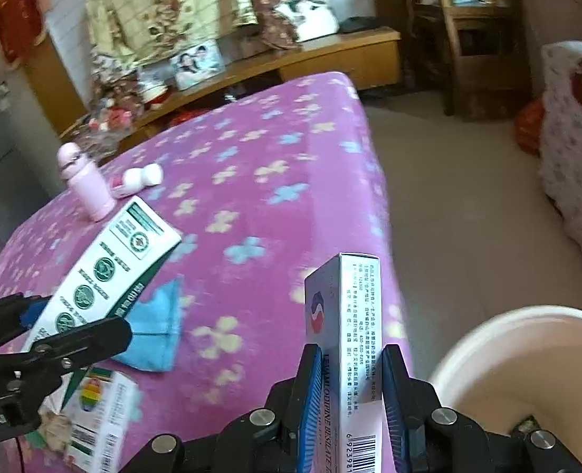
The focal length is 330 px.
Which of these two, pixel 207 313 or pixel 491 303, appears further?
pixel 491 303

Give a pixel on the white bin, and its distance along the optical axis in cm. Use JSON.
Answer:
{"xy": [553, 405], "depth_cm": 30.4}

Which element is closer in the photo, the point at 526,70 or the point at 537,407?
the point at 537,407

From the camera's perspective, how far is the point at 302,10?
1.35 m

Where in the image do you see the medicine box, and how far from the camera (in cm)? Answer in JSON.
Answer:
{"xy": [350, 374], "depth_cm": 10.2}

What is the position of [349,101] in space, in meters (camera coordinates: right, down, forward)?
(0.099, -0.254, 0.566)

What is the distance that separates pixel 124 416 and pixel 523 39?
1.61 meters

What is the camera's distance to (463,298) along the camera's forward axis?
0.67 metres

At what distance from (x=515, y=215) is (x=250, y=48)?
1456 millimetres

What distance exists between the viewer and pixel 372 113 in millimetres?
1486

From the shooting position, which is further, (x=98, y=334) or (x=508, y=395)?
(x=508, y=395)

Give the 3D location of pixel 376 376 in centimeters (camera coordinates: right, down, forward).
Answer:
(2.9, 4.8, 10.3)

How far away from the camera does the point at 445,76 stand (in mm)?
1158

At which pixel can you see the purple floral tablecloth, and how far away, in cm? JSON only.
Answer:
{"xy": [258, 194], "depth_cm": 40.1}

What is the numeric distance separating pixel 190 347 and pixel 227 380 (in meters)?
0.06

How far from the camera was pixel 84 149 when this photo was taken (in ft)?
4.69

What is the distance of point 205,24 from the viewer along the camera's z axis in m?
1.34

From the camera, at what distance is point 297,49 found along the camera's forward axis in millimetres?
1343

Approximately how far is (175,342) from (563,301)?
30.80 inches

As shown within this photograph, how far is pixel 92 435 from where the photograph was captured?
0.20m
